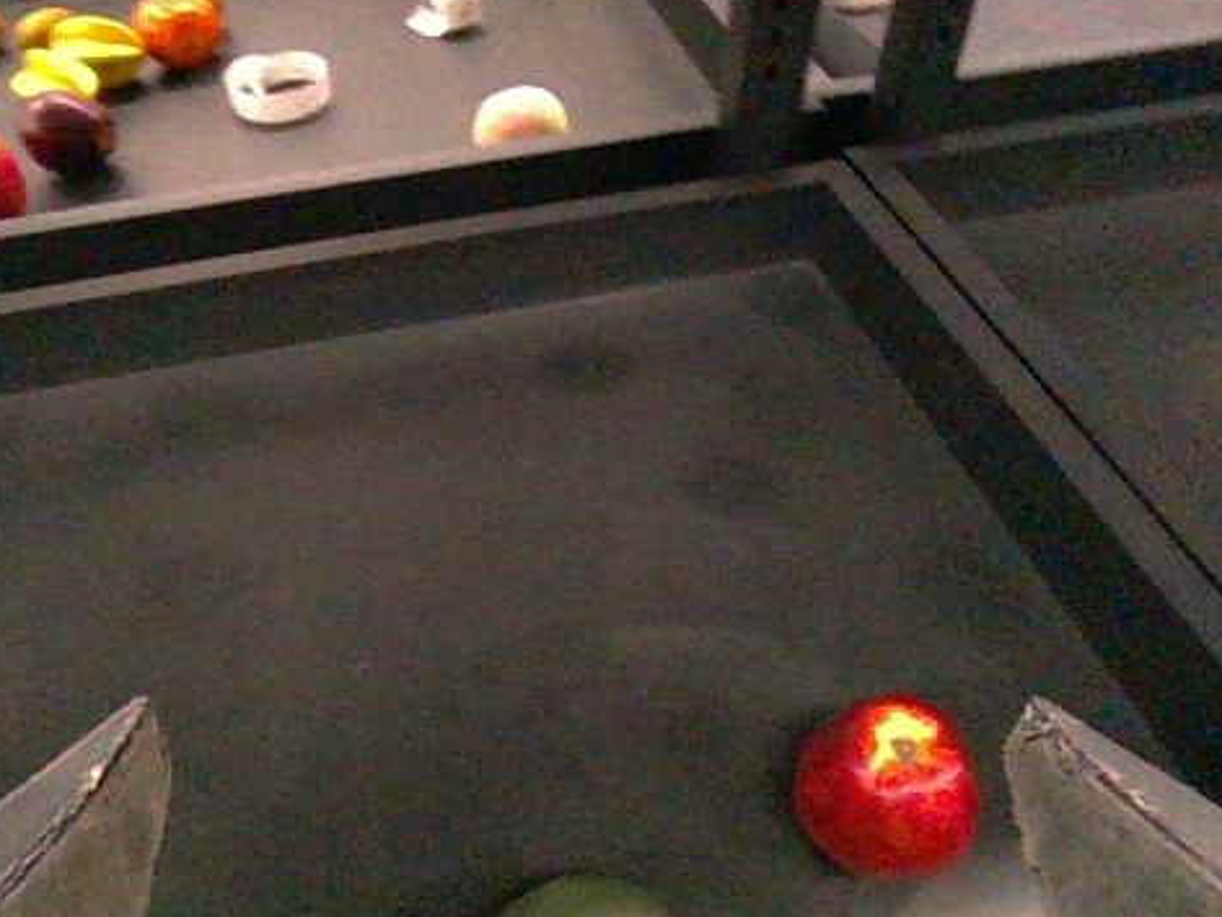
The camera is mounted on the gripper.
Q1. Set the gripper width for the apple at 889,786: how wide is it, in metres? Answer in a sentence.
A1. Width-wise, the apple at 889,786 comes in at 0.077 metres.

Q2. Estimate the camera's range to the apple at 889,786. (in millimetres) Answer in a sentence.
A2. The apple at 889,786 appears at a camera distance of 436 millimetres.

